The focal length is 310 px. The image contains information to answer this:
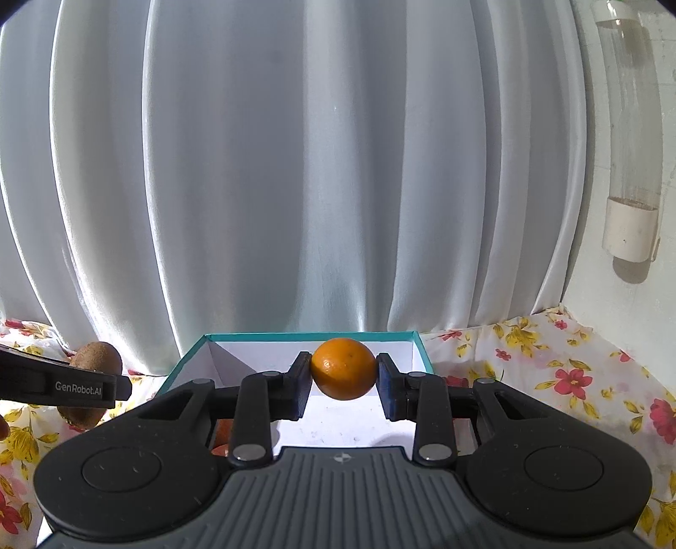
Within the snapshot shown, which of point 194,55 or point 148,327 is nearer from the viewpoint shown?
point 194,55

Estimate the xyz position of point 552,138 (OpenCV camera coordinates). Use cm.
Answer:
(36.0, -25.0, 40.6)

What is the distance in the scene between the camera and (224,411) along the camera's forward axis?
8.4cm

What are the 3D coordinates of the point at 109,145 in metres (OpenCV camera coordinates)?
(-0.318, -0.192, 0.312)

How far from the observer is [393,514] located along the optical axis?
1.61 inches

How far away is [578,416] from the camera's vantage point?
0.316 metres

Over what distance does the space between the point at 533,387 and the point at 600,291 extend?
25.1 centimetres

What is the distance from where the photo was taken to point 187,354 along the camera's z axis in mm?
364

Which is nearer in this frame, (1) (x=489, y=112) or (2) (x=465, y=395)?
(2) (x=465, y=395)

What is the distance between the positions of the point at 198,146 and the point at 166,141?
44 millimetres

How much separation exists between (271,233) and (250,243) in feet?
0.105

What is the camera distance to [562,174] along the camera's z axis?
1.431 feet

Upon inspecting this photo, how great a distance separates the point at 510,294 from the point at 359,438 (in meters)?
0.378

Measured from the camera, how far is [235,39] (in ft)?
0.965

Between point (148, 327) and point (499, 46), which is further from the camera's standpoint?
point (148, 327)

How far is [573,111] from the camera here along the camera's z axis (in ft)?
1.214

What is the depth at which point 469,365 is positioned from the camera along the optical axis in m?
0.453
